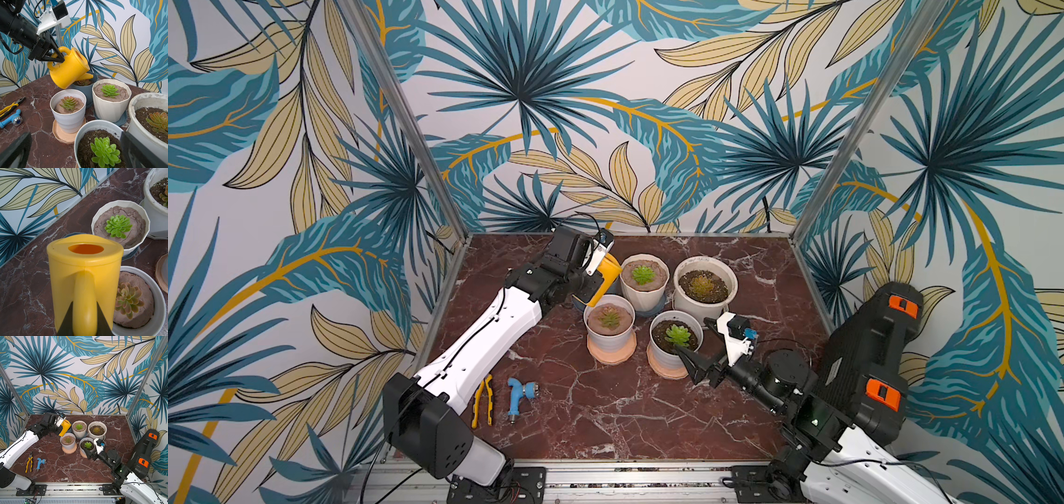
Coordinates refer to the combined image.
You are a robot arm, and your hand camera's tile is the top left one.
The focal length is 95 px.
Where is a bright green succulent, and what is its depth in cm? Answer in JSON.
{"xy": [104, 152], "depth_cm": 19.8}
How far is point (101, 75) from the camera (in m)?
0.72
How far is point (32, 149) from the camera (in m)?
0.34
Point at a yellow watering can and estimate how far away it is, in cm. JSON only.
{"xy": [68, 68], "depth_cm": 31.2}
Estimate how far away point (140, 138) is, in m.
0.23
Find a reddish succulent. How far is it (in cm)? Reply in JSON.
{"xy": [84, 82], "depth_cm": 44.0}
